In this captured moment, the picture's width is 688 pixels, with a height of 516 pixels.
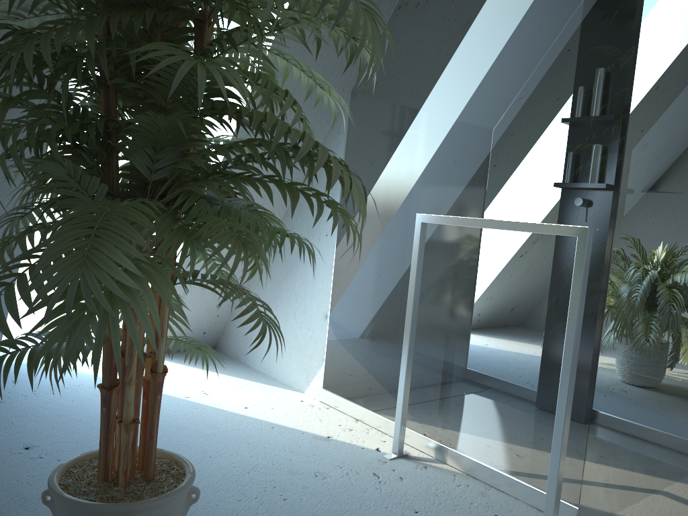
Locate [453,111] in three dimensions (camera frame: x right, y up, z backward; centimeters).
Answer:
(39, 52, -211)

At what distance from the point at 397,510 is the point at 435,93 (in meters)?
1.42

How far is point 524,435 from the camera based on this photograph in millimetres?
1854

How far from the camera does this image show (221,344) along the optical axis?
11.1ft

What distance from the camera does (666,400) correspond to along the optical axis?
2.48 m

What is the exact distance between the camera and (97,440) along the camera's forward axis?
2.01 m

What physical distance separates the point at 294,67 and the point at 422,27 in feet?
3.13

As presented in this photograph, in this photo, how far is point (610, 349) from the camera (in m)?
2.67

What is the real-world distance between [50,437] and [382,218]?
1.42m

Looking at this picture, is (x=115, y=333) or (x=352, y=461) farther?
(x=352, y=461)

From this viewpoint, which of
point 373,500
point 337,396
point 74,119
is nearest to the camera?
point 74,119

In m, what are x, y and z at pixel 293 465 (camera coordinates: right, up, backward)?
(-0.16, -0.68, -1.96)

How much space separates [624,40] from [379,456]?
59.9 inches

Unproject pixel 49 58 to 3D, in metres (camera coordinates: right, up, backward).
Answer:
(-0.44, 0.30, -0.90)

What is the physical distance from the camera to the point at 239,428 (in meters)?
2.24

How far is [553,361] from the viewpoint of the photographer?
1785mm

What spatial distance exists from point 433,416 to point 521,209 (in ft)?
2.63

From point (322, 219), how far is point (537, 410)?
1.27m

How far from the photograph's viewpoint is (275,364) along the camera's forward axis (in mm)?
2937

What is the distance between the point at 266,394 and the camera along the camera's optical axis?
8.80ft

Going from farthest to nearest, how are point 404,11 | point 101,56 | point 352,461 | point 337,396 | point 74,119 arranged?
point 337,396
point 404,11
point 352,461
point 74,119
point 101,56

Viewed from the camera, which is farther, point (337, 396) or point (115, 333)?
point (337, 396)

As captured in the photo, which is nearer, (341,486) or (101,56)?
(101,56)
